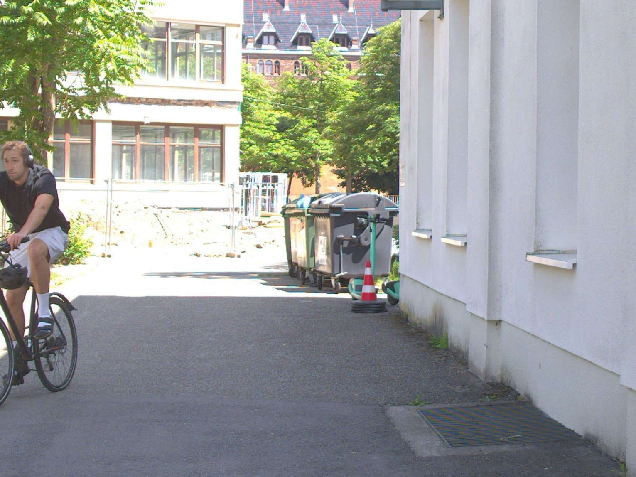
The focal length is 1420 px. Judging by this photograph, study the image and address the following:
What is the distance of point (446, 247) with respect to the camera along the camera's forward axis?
13.9 metres

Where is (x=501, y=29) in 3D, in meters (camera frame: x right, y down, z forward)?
(1.37, -1.54, 10.60)

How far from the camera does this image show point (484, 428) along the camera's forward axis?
29.3 ft

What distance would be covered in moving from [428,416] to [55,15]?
17.4 m

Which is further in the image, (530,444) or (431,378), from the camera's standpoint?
(431,378)

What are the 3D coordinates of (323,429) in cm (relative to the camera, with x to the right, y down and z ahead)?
(3, 119, 897)

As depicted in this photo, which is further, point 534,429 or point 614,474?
point 534,429

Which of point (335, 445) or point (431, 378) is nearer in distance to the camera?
point (335, 445)

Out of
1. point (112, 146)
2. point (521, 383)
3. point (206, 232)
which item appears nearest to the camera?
point (521, 383)

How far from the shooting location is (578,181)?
9468 millimetres

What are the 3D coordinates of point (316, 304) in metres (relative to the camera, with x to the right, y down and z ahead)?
(-0.02, 0.84, 18.27)

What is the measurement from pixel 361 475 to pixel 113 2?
2100 centimetres

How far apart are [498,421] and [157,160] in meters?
59.6

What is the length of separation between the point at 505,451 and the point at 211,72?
52.1 m

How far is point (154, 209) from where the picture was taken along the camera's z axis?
154ft

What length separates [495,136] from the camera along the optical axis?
10818 mm

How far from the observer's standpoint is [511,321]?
1058 cm

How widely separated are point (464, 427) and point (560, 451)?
105 cm

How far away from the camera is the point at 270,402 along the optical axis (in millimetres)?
10083

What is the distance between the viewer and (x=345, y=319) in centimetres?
1616

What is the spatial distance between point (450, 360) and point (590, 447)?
168 inches

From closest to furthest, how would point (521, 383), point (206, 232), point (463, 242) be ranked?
point (521, 383) < point (463, 242) < point (206, 232)

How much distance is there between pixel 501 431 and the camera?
29.0 feet
